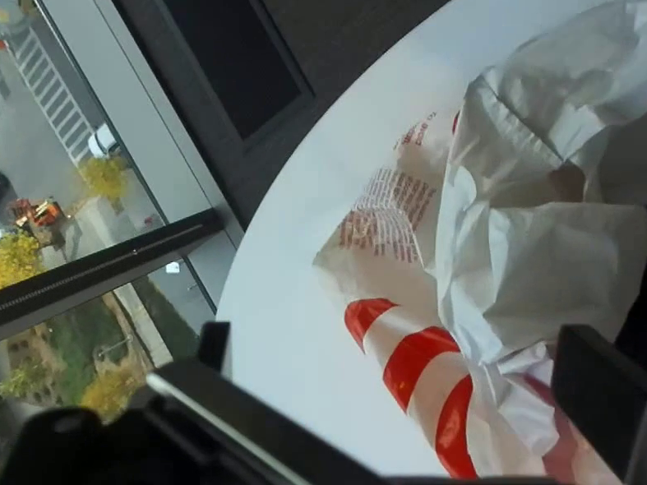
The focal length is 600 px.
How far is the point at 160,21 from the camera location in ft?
4.941

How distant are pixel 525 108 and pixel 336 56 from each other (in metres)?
1.006

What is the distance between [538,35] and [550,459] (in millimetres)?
231

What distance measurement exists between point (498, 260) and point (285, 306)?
24.2 centimetres

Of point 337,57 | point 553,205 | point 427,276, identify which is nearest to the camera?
point 553,205

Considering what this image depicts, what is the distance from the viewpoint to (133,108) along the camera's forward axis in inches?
63.77

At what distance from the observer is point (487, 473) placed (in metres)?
0.345

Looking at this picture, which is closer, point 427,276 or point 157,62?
point 427,276

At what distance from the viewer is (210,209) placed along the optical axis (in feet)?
5.258

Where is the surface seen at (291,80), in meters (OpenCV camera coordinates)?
(-0.074, -0.367, 1.375)

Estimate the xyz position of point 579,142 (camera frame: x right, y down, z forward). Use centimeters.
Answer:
(13.2, -5.1, 32.4)

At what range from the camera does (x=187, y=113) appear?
1559mm

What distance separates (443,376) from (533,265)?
4.36 inches

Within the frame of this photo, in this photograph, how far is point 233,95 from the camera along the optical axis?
1468mm

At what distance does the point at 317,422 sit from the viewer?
1.792ft

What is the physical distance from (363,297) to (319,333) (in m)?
0.099

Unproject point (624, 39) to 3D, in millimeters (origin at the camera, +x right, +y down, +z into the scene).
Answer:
(148, -101, 313)

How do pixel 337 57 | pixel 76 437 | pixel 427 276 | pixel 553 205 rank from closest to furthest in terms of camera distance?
pixel 76 437 < pixel 553 205 < pixel 427 276 < pixel 337 57

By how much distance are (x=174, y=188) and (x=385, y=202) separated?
130.9cm

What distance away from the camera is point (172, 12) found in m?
1.480

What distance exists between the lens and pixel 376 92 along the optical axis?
419 mm

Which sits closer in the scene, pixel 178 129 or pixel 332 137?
pixel 332 137

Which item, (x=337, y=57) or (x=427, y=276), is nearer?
(x=427, y=276)
